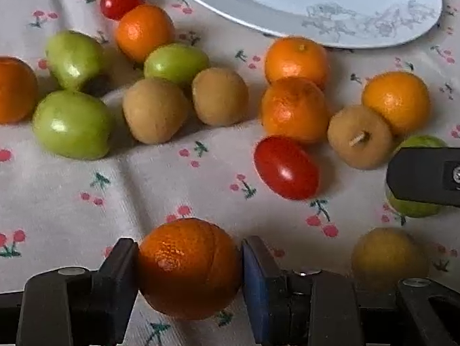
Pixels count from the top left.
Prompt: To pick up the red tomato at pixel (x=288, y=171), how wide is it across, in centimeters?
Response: roughly 2.1 cm

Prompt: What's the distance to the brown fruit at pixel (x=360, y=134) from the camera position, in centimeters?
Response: roughly 20.1 cm

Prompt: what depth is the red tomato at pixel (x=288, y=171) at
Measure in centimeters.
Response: roughly 19.5 cm

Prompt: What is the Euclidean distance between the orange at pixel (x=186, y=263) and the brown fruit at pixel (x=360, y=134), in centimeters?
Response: roughly 10.5 cm

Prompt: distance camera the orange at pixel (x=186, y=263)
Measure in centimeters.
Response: roughly 12.9 cm

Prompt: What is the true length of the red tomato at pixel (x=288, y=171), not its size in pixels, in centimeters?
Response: roughly 3.0 cm

